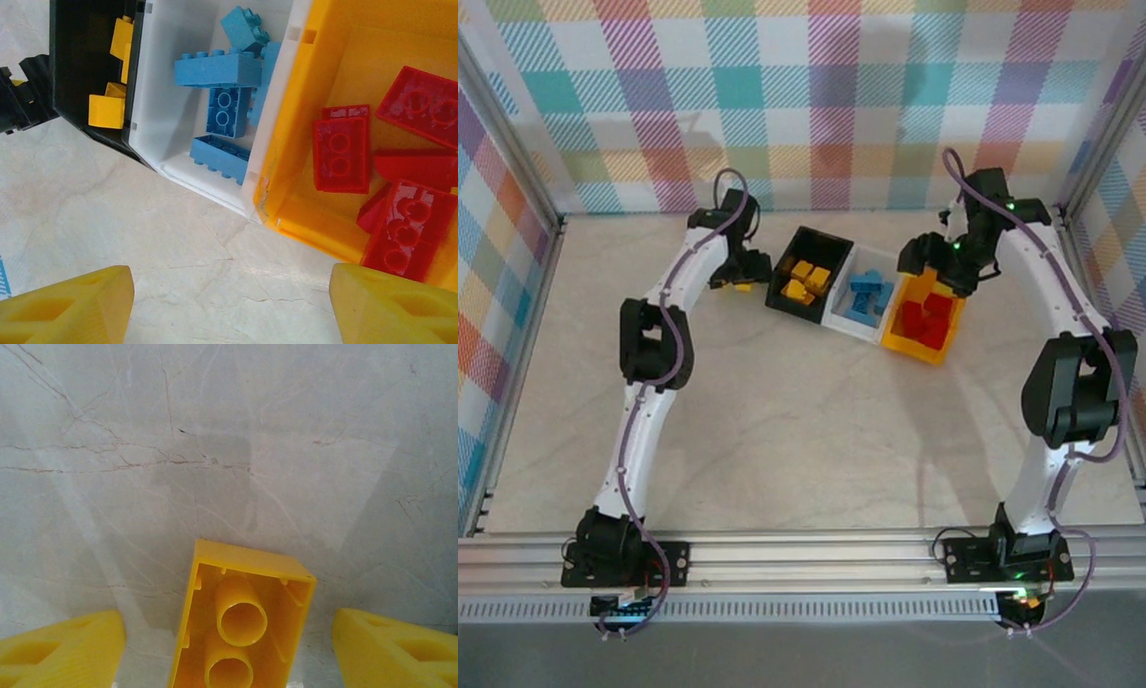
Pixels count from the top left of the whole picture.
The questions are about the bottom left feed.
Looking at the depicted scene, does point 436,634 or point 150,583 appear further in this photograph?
point 150,583

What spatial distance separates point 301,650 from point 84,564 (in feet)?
0.262

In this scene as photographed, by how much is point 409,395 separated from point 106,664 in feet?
0.409

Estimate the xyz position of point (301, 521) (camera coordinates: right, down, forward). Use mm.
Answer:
(25, 2, 92)

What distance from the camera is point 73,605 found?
3.58 inches

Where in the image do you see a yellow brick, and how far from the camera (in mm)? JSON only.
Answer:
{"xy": [242, 620], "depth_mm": 79}

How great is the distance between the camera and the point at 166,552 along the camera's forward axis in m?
0.090

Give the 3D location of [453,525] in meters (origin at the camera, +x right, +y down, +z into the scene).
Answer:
(0.079, 0.003, 0.097)

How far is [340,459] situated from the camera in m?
0.090

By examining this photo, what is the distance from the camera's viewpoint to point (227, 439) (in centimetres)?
8.6

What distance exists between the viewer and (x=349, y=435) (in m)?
0.089

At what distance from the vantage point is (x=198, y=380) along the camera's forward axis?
0.083m

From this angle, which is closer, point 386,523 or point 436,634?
point 436,634

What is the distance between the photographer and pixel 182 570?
0.092 meters

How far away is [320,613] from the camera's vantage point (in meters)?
0.098

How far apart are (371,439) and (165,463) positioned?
66mm

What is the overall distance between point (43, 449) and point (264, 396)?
6.8cm
